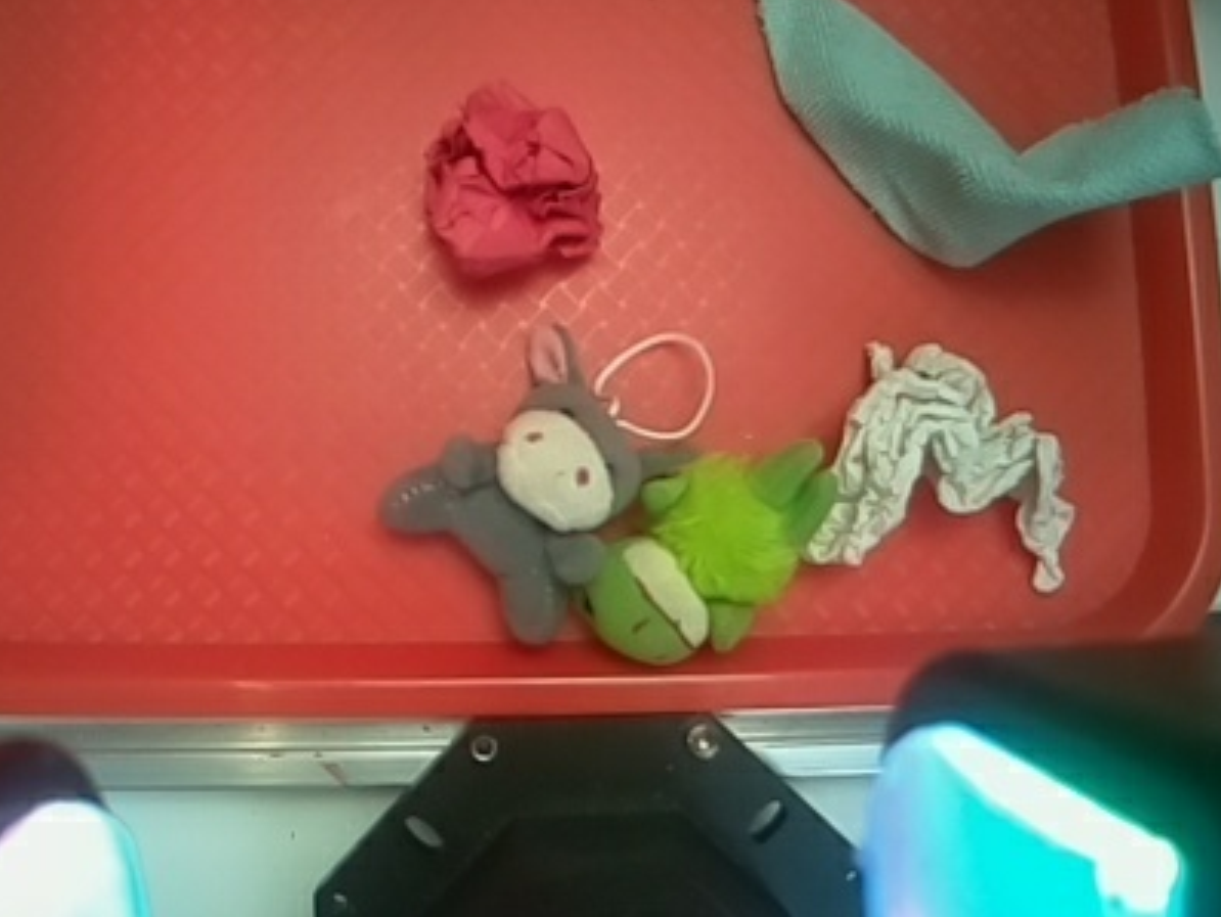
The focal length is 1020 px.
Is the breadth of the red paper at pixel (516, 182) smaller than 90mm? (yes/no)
yes
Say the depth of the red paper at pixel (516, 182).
about 10in
